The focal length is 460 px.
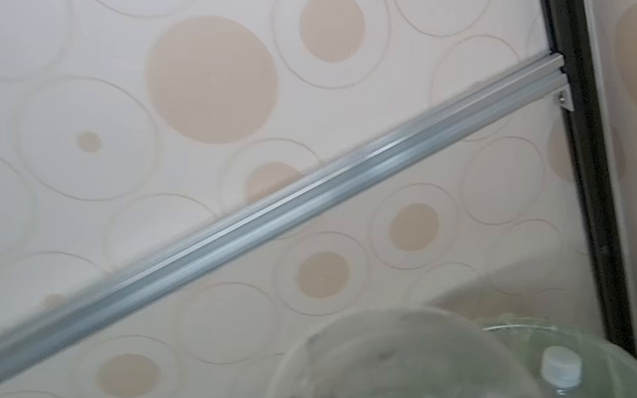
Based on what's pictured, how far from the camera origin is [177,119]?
0.43 meters

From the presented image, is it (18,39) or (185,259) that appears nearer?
(18,39)

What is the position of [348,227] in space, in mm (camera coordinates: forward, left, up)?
(501, -37, -27)

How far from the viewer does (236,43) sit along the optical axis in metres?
0.41

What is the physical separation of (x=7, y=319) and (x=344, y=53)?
38.5 cm

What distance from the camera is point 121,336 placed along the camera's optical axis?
528 mm

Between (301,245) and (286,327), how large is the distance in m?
0.10

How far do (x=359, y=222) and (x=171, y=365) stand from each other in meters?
0.25

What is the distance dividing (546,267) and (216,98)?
1.417 feet

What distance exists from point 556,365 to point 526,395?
318mm

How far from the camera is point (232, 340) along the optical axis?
55.0 centimetres

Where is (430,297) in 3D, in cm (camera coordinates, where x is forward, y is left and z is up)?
(55.5, -13.9, -11.1)

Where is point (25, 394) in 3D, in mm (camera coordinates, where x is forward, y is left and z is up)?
(545, 280, -179)

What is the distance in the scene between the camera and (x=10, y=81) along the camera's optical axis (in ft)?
1.33

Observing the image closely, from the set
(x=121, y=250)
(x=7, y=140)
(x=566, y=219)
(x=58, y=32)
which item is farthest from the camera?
(x=566, y=219)

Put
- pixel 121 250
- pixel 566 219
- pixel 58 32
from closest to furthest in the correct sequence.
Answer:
pixel 58 32
pixel 121 250
pixel 566 219

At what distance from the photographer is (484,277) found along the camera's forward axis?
1.804ft

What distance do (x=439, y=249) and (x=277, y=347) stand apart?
8.37 inches

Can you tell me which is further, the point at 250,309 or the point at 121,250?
the point at 250,309

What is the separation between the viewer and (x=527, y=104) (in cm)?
42.3

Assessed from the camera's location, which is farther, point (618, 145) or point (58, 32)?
point (618, 145)

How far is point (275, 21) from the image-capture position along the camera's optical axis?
401mm

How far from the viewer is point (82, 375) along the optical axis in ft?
1.78
